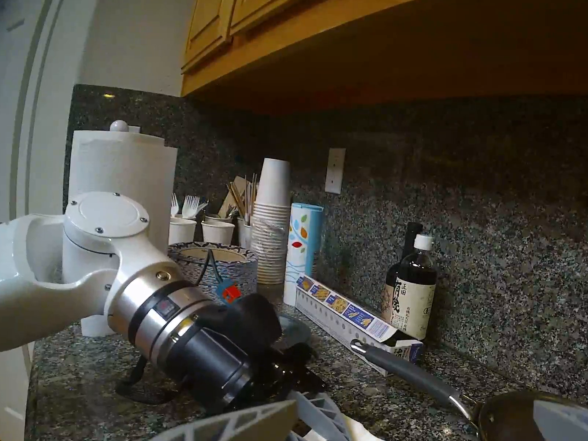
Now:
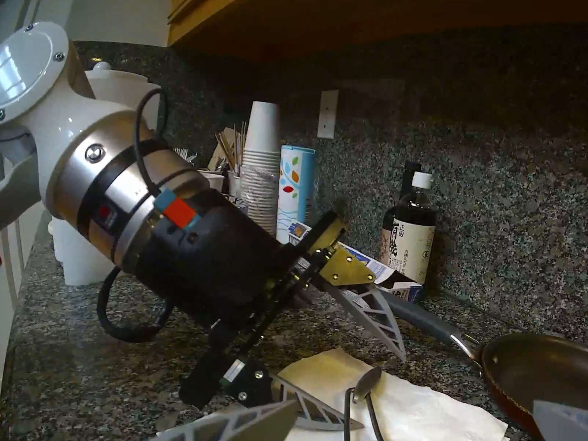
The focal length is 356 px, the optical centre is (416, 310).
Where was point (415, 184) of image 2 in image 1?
[417, 246]
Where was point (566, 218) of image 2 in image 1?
[558, 280]
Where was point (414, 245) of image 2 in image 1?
[416, 303]
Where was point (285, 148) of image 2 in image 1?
[295, 206]
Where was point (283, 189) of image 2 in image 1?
[292, 244]
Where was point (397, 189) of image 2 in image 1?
[400, 245]
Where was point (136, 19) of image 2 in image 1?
[149, 68]
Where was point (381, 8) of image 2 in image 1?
[386, 78]
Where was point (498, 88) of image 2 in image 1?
[494, 157]
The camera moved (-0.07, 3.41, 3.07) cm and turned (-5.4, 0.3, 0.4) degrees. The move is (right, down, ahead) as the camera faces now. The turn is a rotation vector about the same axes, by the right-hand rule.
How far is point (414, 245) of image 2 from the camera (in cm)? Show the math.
Match in image 1: (416, 303)
Lens distortion: small
Corrected for the turn = (416, 303) rotated by (5.4, -0.3, -0.4) degrees = (414, 269)
Shift in y = 269 − 245 = 24 px
Pixels from centre = 269 − 310 = -41 px
Depth = (focal length × move down − pixels from centre × move ahead) / shift = (356 × 3.41 − (-41) × 3.07) / 24 = (1213.96 − (-125.87)) / 24 = 1339.83 / 24 = 55.8 cm
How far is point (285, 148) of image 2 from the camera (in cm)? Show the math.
Match in image 1: (295, 206)
Lens distortion: too large to triangulate
Estimated depth ≈ 65.0 cm
